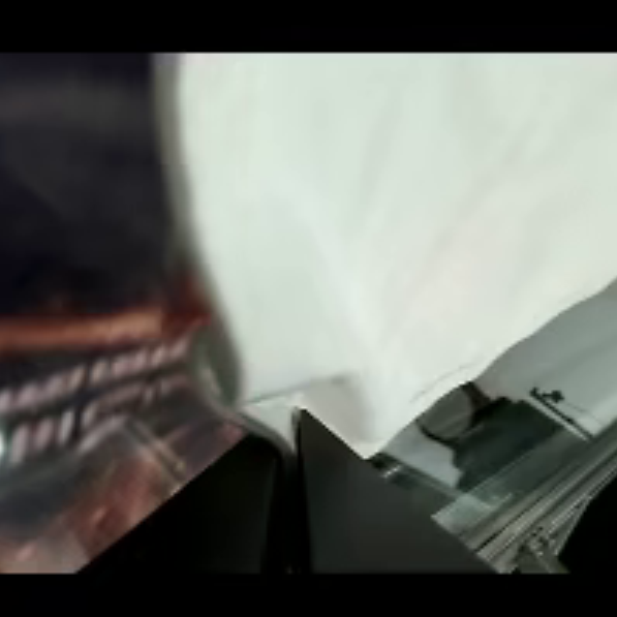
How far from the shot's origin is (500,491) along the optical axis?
0.454 m

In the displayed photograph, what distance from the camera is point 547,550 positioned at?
514 mm

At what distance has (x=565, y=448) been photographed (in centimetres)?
50.5

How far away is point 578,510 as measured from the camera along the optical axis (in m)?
0.606

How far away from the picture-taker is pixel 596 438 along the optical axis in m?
0.568

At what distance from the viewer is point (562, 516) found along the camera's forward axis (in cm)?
56.8

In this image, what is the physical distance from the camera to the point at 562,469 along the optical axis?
527 mm
